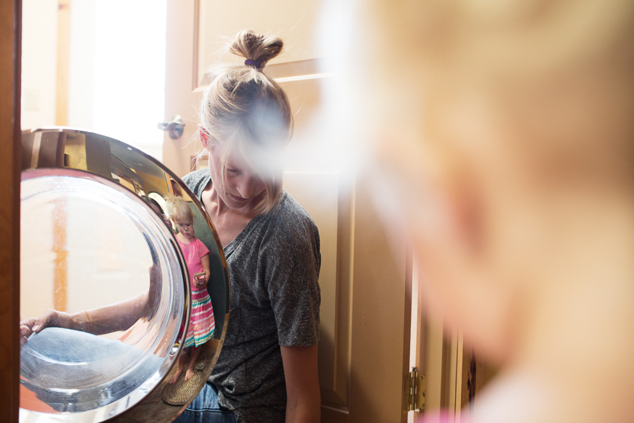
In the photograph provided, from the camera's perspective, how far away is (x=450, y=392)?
946mm

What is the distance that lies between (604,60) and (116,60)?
2.67 m

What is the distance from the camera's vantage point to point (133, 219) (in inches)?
25.3

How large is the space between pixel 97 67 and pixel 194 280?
2398mm

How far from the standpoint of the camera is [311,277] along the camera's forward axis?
0.83 m

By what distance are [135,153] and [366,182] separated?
1.83 feet

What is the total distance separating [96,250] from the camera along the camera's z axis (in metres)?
0.65

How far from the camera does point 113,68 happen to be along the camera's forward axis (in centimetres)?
253

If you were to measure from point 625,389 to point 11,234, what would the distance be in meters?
0.85

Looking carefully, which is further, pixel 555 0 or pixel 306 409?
pixel 306 409

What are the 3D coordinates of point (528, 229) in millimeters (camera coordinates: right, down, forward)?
(390, 33, 742)

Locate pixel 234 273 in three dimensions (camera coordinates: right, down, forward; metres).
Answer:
(-0.17, 0.13, 0.82)

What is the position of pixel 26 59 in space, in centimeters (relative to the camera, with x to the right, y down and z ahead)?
(-131, -68, 181)

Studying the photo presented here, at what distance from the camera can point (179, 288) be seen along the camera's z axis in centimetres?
62

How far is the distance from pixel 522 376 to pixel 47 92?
220cm

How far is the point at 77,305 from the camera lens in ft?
2.17

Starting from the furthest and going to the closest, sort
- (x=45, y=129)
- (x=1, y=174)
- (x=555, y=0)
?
1. (x=555, y=0)
2. (x=45, y=129)
3. (x=1, y=174)

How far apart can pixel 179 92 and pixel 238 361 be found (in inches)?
34.0

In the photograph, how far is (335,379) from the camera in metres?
1.02

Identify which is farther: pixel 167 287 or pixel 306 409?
pixel 306 409

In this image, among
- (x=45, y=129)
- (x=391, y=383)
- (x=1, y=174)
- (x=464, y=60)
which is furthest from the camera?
(x=391, y=383)

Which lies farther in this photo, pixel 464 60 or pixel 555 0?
pixel 464 60

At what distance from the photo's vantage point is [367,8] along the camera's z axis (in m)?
0.92
